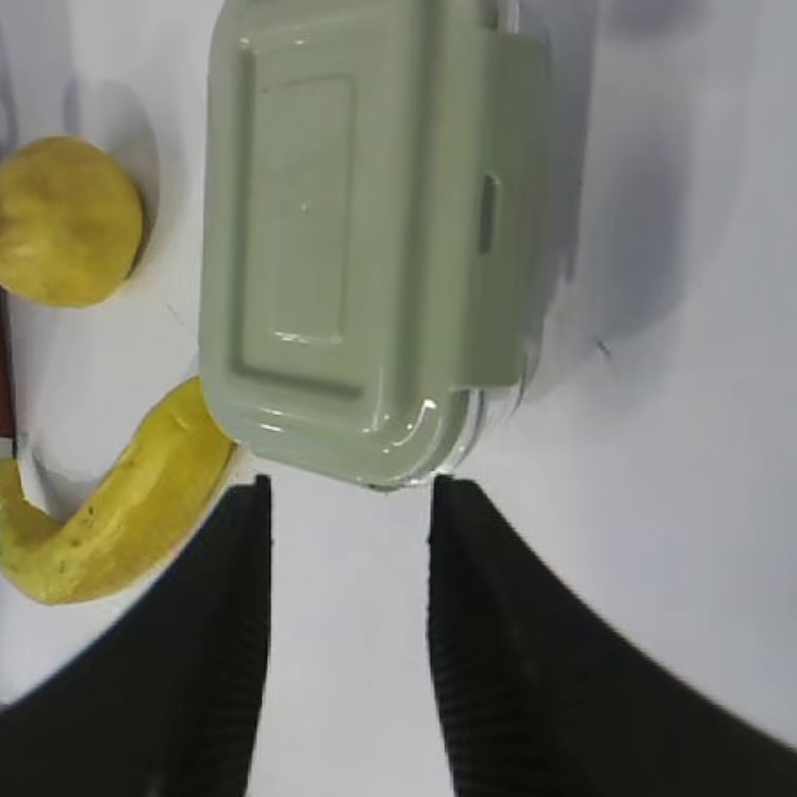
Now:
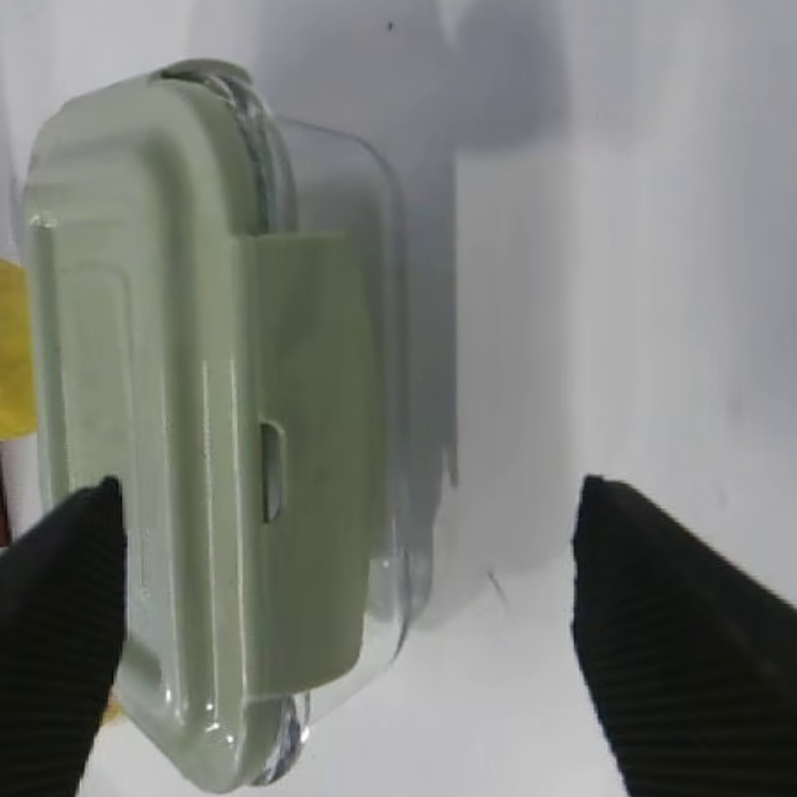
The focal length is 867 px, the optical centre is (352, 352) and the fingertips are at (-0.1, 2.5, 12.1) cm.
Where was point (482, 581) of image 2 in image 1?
[591, 351]
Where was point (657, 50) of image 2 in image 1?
out of view
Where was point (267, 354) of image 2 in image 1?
[497, 122]
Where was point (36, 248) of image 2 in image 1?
[238, 73]
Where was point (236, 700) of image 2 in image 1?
[443, 391]
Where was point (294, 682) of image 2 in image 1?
[484, 381]
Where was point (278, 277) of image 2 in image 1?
[508, 65]
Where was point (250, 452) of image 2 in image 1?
[475, 196]
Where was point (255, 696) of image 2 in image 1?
[459, 386]
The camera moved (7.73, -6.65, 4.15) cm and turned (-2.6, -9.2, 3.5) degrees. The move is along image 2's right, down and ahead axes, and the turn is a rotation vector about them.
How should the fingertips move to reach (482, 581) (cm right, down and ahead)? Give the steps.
Match in image 1: (591, 351)
Lens distortion: small
Corrected for the turn = (591, 351) rotated by (2.6, 9.2, -3.5) degrees = (748, 290)
Disparity in y = 290 - 581 = -291 px
Pixels from centre = 290 - 352 = -62 px
Depth = (focal length × move down - pixels from centre × move ahead) / disparity = (867 × (-6.65) - (-62) × 4.15) / (-291) = (-5765.55 - (-257.3)) / (-291) = -5508.25 / (-291) = 18.9 cm
Right of the camera = (x - centre x) × depth / focal length = (482 - 352) × 18.9 / 867 = 2.8 cm
Down from the camera = (y - centre y) × depth / focal length = (581 - 352) × 18.9 / 867 = 5.0 cm
From the fingertips = (right, down, depth) - fingertips = (2.8, 5.0, 18.9) - (-0.1, 2.5, 12.1) = (2.9, 2.5, 6.8) cm
Between the fingers? no
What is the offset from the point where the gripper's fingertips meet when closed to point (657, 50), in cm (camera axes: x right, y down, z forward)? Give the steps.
Match in image 1: out of view, so can't triangulate
Estimated depth ≈ 14.5 cm
Right of the camera = (x - centre x) × depth / focal length = (657 - 352) × 14.5 / 867 = 5.1 cm
Down from the camera = (y - centre y) × depth / focal length = (50 - 352) × 14.5 / 867 = -5.1 cm
From the fingertips = (right, down, depth) - fingertips = (5.1, -5.1, 14.5) - (-0.1, 2.5, 12.1) = (5.2, -7.6, 2.4) cm
Between the fingers? no
